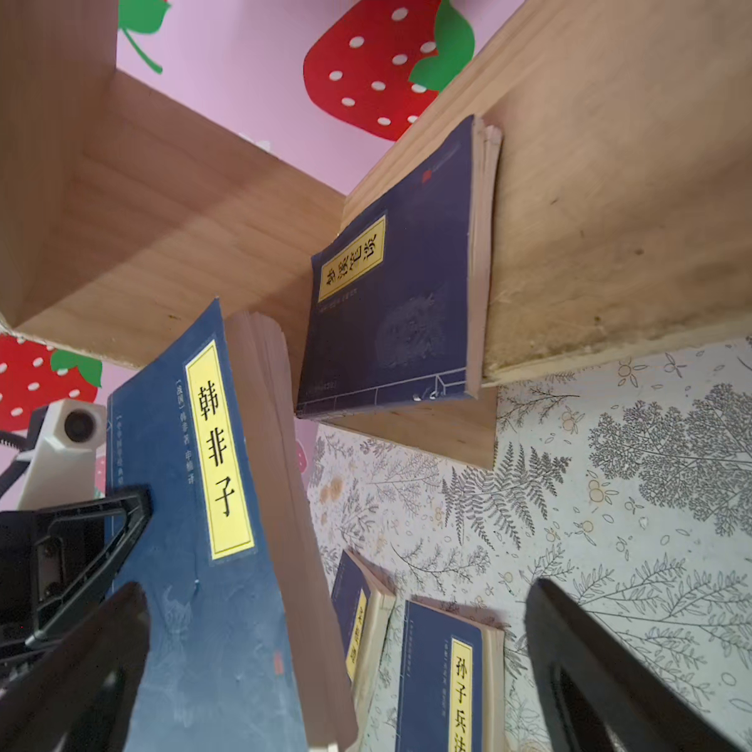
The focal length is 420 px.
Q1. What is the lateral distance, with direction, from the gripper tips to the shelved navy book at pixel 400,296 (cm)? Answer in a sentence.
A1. The horizontal offset in the image from the tool tip to the shelved navy book at pixel 400,296 is 3.5 centimeters to the right.

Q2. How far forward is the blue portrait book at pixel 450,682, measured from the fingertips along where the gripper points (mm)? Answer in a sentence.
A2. The gripper's remaining advance to be level with the blue portrait book at pixel 450,682 is 167 millimeters.

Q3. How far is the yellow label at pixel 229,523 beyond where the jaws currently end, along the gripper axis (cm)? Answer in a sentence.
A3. For the fingertips to be even with the yellow label at pixel 229,523, the arm must advance 6.6 centimeters.

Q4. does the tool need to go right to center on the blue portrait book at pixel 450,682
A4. Yes.

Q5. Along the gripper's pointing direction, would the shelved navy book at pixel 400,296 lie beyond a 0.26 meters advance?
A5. No.

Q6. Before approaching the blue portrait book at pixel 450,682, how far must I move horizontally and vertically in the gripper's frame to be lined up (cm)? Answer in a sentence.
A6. It's 10.4 centimeters to the right and 33.0 centimeters down in the gripper's frame.

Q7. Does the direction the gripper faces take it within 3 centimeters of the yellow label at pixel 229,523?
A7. No.

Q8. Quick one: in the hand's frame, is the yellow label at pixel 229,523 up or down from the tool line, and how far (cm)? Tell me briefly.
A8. It's 4.3 centimeters down.

